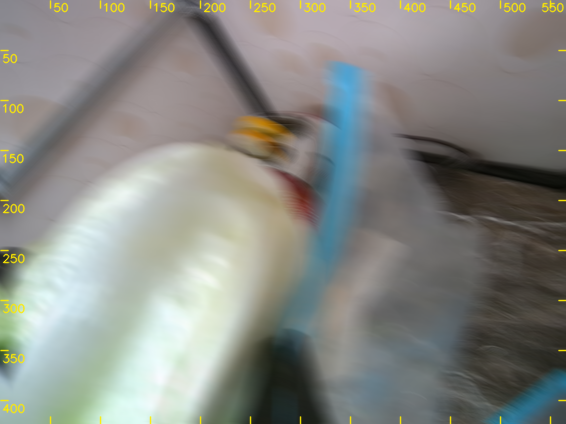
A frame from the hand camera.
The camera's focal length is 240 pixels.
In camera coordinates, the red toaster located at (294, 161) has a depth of 43.8 cm.
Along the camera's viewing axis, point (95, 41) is 51.9 cm out.
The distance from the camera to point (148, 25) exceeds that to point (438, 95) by 11.6 cm.
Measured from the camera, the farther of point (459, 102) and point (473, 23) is point (459, 102).
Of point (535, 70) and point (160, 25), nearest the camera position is point (535, 70).
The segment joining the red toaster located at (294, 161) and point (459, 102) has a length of 30.9 cm.
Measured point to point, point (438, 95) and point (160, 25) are 63.4 cm apart.
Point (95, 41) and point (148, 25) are 11.9 cm apart.
